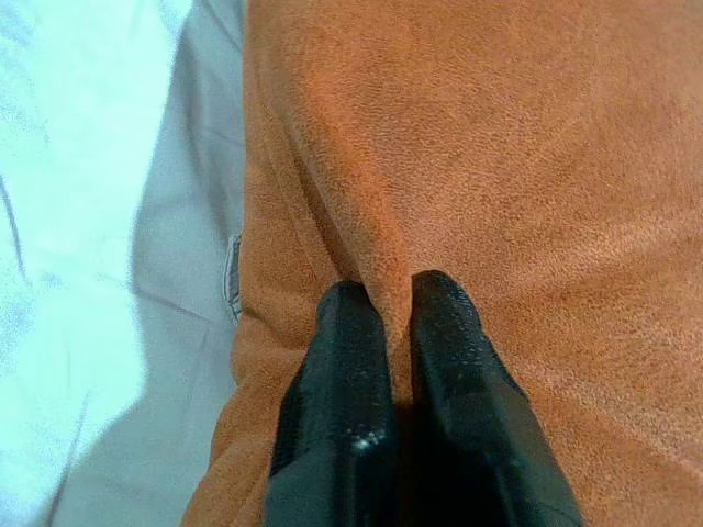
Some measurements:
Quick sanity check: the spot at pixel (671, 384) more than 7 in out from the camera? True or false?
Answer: False.
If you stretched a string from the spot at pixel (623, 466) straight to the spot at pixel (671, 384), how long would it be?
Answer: 1.0 in.
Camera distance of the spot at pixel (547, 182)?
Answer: 4.4 in.
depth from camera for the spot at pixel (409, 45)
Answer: 4.3 in.
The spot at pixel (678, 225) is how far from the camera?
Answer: 4.6 in.
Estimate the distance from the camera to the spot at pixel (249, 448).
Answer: 3.6 in.
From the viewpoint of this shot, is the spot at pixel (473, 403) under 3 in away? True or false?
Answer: True.
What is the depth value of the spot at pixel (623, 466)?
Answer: 3.6 in.
